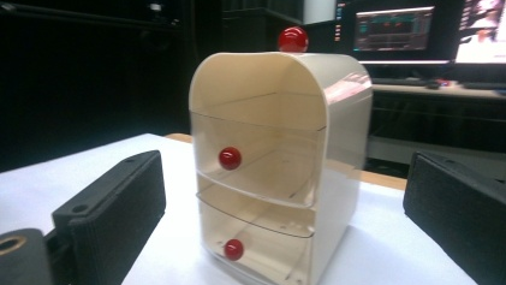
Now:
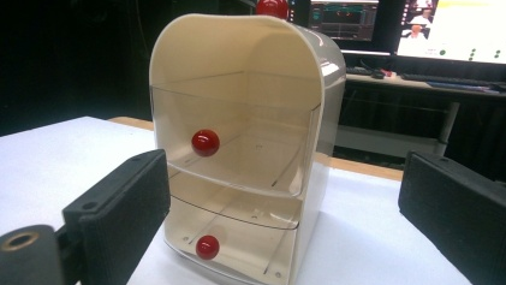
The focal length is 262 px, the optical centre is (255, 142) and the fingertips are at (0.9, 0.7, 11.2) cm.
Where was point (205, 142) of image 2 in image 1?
[229, 157]
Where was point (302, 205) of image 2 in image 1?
[315, 215]
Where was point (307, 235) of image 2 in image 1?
[329, 246]
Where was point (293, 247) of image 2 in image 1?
[309, 254]
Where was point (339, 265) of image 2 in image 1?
[363, 279]
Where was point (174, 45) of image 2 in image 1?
[209, 77]
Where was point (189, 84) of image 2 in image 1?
[223, 108]
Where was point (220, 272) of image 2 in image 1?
[247, 274]
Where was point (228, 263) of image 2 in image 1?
[254, 267]
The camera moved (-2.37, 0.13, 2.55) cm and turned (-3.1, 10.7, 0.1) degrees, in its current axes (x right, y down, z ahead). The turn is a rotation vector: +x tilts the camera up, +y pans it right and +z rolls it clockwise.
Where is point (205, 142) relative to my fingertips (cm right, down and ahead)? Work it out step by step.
In image 1: (229, 157)
Lens distortion: small
With the camera's turn undone = (229, 157) rotated by (3.1, -10.7, -0.1) degrees = (178, 143)
Shift in x = 178 - 205 = -27 px
Pixels from centre = 178 - 255 = -77 px
Depth = (focal length * move right - pixels from centre * move ahead) / shift = (262 * (-2.37) - (-77) * 2.55) / (-27) = (-620.94 - (-196.35)) / (-27) = -424.59 / (-27) = 15.7 cm
Right of the camera = (x - centre x) * depth / focal length = (205 - 255) * 15.7 / 262 = -3.0 cm
Down from the camera = (y - centre y) * depth / focal length = (142 - 142) * 15.7 / 262 = 0.0 cm
From the fingertips = (right, down, depth) - fingertips = (-3.0, 0.0, 15.7) - (0.9, 0.7, 11.2) = (-3.9, -0.7, 4.5) cm
Between the fingers? no
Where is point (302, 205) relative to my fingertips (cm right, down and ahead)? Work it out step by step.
In image 1: (315, 215)
Lens distortion: small
With the camera's turn undone = (315, 215) rotated by (3.1, -10.7, -0.1) degrees = (265, 198)
Shift in x = 265 - 302 = -37 px
Pixels from centre = 265 - 255 = 10 px
Depth = (focal length * move right - pixels from centre * move ahead) / shift = (262 * (-2.37) - 10 * 2.55) / (-37) = (-620.94 - 25.5) / (-37) = -646.44 / (-37) = 17.5 cm
Right of the camera = (x - centre x) * depth / focal length = (302 - 255) * 17.5 / 262 = 3.1 cm
Down from the camera = (y - centre y) * depth / focal length = (205 - 142) * 17.5 / 262 = 4.2 cm
From the fingertips = (right, down, depth) - fingertips = (3.1, 4.2, 17.5) - (0.9, 0.7, 11.2) = (2.2, 3.5, 6.3) cm
Between the fingers? no
